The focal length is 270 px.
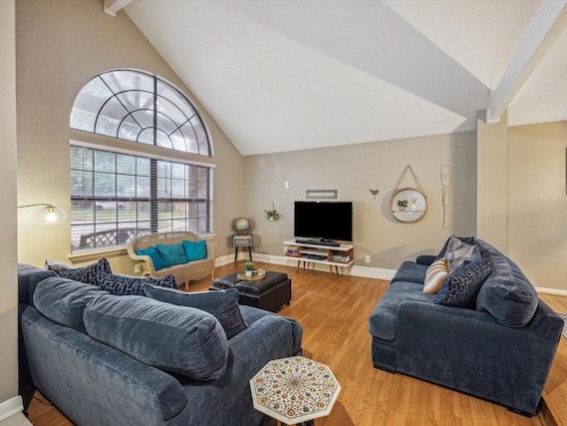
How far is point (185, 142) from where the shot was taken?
503 cm

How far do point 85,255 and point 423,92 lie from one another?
504 centimetres

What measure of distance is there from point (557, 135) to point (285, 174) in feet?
14.0

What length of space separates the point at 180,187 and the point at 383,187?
3639 millimetres

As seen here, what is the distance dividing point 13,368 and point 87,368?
0.95m

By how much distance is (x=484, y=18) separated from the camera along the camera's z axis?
8.44 ft

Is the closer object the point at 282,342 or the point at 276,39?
the point at 282,342

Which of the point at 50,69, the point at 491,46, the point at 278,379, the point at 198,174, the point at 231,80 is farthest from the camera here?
the point at 198,174

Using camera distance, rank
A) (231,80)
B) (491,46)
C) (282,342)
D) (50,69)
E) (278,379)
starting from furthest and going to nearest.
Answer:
(231,80) → (50,69) → (491,46) → (282,342) → (278,379)

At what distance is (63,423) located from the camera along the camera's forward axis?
1719 mm

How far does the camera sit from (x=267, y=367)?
4.05ft

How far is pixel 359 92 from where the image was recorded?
12.7ft

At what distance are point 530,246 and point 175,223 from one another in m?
5.63

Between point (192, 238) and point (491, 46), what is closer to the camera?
point (491, 46)

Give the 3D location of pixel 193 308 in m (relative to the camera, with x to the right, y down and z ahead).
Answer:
(-0.43, 0.46, 1.30)

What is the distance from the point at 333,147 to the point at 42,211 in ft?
14.1

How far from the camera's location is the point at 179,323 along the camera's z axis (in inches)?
45.0

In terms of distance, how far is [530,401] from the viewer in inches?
62.7

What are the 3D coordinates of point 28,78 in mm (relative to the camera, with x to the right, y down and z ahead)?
(-2847, -1506, 3119)

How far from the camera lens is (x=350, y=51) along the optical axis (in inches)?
131

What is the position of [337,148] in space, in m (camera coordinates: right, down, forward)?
(1.03, -1.23, 5.03)

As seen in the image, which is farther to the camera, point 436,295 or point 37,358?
point 436,295

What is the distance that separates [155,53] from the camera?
448 cm
